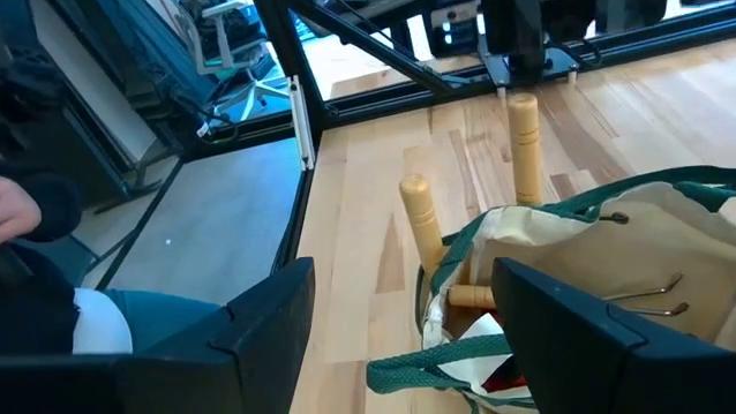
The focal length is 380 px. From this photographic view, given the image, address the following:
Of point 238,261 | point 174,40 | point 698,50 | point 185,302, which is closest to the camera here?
point 698,50

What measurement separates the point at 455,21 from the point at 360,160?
0.33 metres

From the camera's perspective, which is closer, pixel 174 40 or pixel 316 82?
pixel 316 82

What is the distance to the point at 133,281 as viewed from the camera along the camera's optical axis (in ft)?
5.71

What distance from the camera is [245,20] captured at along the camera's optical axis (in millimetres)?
2264

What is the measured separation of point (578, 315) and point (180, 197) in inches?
93.17

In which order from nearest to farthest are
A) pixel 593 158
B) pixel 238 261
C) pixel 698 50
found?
pixel 593 158
pixel 698 50
pixel 238 261

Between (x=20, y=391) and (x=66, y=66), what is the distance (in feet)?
9.42

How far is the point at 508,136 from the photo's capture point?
1.694 feet

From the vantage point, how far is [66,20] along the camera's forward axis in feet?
7.07

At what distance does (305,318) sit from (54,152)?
2767mm

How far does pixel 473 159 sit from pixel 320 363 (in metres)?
0.32

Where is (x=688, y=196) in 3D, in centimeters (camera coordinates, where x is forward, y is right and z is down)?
(20.6, 18.2, -0.6)

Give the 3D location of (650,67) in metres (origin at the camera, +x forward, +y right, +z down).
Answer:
(0.539, 0.418, -0.207)

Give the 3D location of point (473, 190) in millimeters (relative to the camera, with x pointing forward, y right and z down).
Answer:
(461, 131, -20)

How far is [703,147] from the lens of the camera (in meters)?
0.41

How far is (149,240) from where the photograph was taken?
1.93 metres

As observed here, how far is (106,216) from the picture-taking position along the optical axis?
225.0cm

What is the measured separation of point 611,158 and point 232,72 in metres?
2.86

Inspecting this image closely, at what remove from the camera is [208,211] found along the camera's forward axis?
6.468 ft

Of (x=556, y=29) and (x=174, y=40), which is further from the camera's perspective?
(x=174, y=40)

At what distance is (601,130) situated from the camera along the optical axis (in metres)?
0.47

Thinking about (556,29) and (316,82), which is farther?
(316,82)
